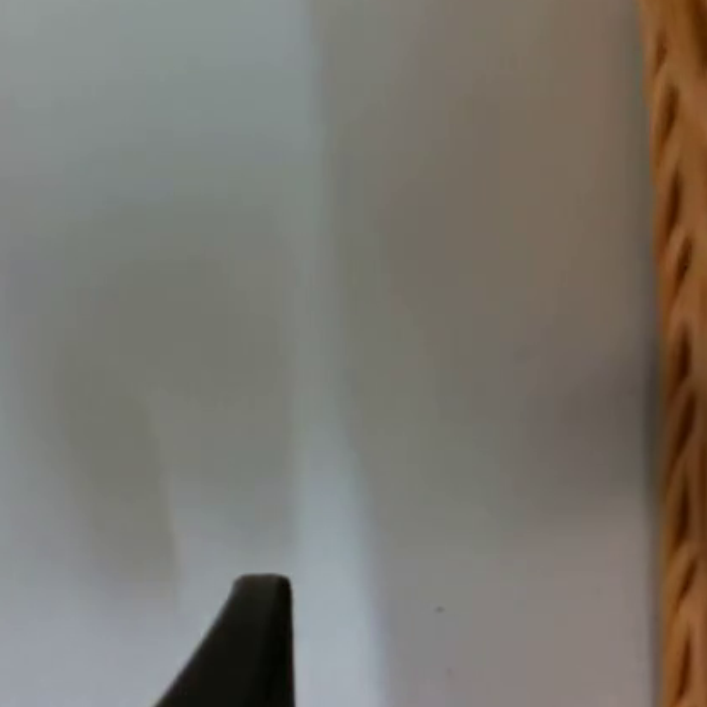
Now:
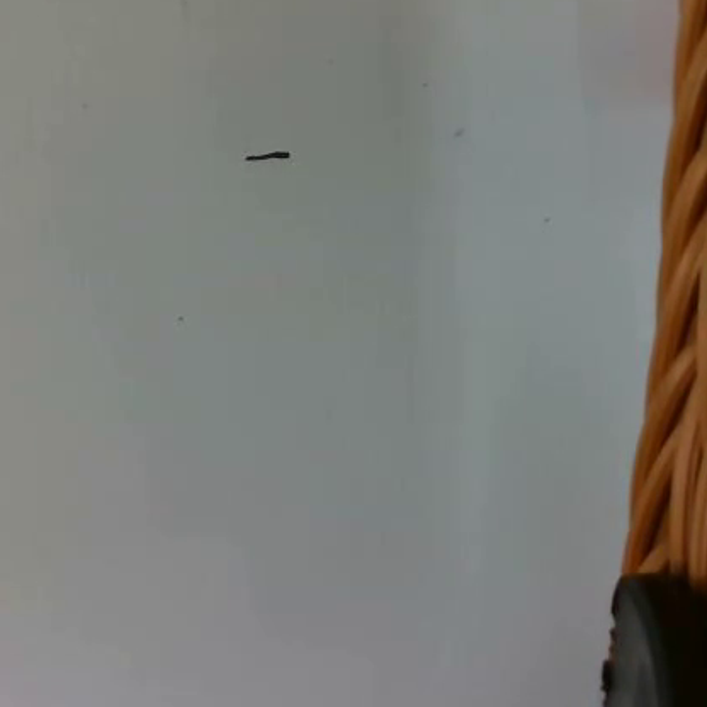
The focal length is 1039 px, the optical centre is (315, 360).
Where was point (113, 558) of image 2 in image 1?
out of view
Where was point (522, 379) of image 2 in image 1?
out of view
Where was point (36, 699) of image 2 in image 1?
out of view
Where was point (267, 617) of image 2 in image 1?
out of view
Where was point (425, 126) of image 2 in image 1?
out of view
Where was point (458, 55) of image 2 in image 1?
out of view
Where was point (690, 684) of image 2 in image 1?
on the gripper
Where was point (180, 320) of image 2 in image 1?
out of view
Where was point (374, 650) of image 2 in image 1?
out of view
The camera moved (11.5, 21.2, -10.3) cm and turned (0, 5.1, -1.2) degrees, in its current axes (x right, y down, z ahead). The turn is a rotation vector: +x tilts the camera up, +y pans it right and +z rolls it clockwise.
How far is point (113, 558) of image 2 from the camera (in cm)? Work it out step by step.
In image 1: out of view, so can't triangulate
Depth: about 32.3 cm
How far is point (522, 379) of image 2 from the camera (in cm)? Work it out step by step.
In image 1: out of view, so can't triangulate
Depth: about 37.3 cm
